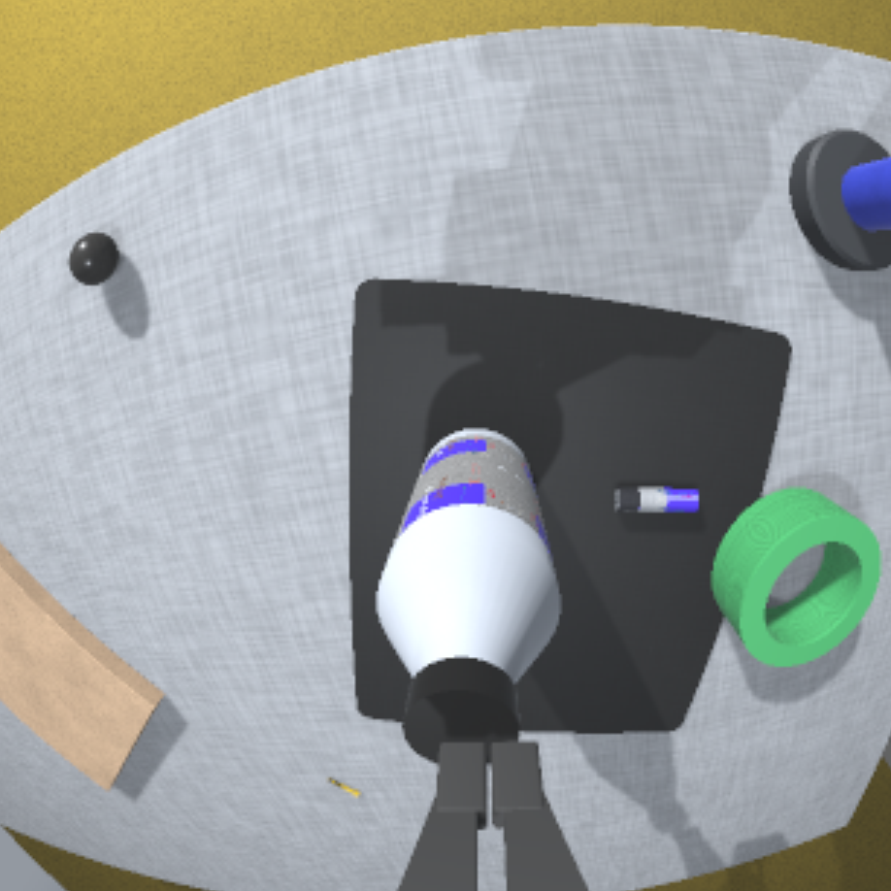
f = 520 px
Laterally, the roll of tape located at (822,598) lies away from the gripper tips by 23.9 cm right.
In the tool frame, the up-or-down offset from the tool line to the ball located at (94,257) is 14.7 cm up.
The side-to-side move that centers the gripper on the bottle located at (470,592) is 0.5 cm left.
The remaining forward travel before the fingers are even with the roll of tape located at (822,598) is 17.3 cm.
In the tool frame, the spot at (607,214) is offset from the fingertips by 6.8 cm right, 15.0 cm up and 20.3 cm forward.
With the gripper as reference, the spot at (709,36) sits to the right.
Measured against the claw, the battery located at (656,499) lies right.
